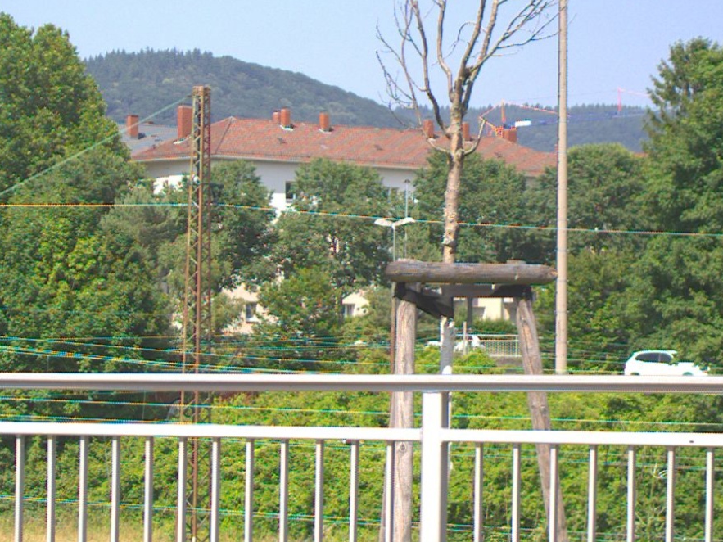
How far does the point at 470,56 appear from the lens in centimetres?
1127

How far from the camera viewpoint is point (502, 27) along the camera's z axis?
425 inches

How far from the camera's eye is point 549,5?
10.9 metres

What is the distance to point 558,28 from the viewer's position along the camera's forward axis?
10986 mm

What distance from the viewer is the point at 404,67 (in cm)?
1098

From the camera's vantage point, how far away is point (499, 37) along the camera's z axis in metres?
10.8

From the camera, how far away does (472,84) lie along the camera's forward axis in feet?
36.2

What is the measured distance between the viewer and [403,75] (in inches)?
430

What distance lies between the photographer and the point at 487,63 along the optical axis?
1084 cm
